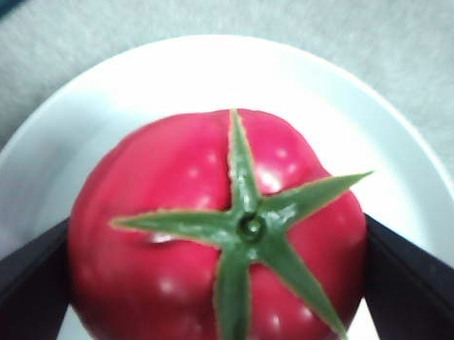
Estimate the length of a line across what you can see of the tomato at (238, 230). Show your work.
True size: about 7.4 cm
Endpoints: (69, 230), (365, 230)
Size in pixels = 365 - 69 = 296 px
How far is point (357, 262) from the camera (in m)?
0.105
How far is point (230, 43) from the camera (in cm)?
20.0
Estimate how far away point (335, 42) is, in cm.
22.8
